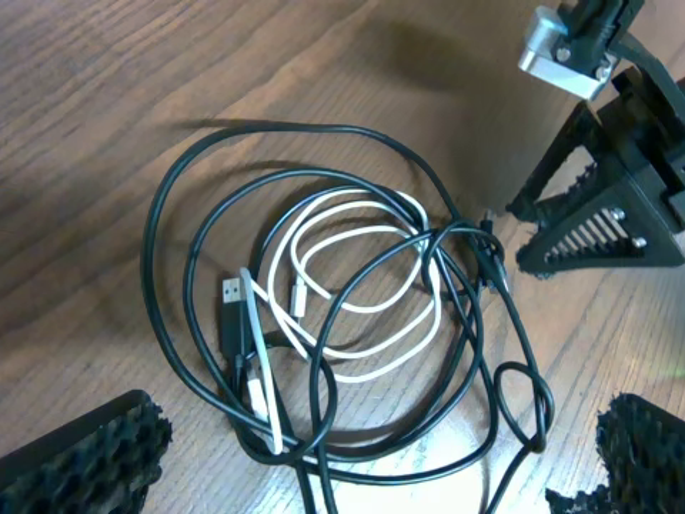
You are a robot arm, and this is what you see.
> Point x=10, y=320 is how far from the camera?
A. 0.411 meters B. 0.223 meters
B
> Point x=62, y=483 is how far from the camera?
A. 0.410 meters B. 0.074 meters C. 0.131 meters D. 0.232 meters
B
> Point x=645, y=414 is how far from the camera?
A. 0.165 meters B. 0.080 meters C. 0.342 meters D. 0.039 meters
B
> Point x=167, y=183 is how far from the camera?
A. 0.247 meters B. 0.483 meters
A
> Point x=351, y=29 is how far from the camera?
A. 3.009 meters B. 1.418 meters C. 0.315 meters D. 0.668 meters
C
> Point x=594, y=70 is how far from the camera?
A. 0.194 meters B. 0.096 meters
A
